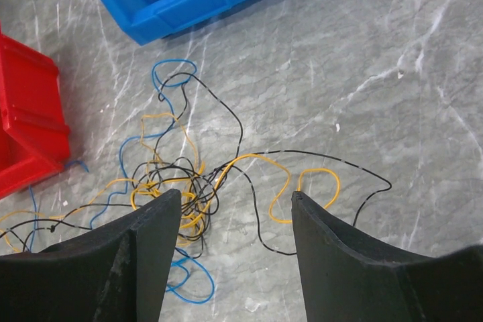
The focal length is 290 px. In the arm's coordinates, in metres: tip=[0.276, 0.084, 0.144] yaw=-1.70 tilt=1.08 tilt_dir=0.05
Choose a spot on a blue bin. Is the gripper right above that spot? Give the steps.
Blue bin: pixel (149, 19)
Going straight down, the gripper lands at: (285, 203)
Offset right in the image ≈ -0.123 m
Offset up in the image ≈ 0.182 m
Image right, in the arm's axes = (cos(yaw), sin(yaw)) = (cos(-1.70), sin(-1.70)) = (-0.129, -0.992)
Image up, in the arm's axes = (-sin(yaw), cos(yaw)) = (0.992, -0.129)
Move = offset right × image right + offset up × image up = -0.123 × (-0.129, -0.992) + 0.182 × (0.992, -0.129) = (0.196, 0.099) m
Target = tip + move = (0.276, 0.084) + (0.196, 0.099) = (0.472, 0.183) m
Length of the move = √(0.196² + 0.099²) = 0.220 m
Lined up (within 0.02 m)? 0.220 ≥ 0.02, so no
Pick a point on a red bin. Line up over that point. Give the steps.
Red bin: pixel (12, 130)
Going straight down, the gripper lands at: (285, 203)
Offset right in the image ≈ -0.262 m
Offset up in the image ≈ 0.072 m
Image right, in the arm's axes = (cos(yaw), sin(yaw)) = (cos(-1.70), sin(-1.70)) = (-0.129, -0.992)
Image up, in the arm's axes = (-sin(yaw), cos(yaw)) = (0.992, -0.129)
Move = offset right × image right + offset up × image up = -0.262 × (-0.129, -0.992) + 0.072 × (0.992, -0.129) = (0.105, 0.251) m
Target = tip + move = (0.276, 0.084) + (0.105, 0.251) = (0.381, 0.335) m
Length of the move = √(0.105² + 0.251²) = 0.272 m
Lined up before moving (within 0.02 m)? 0.272 ≥ 0.02, so no
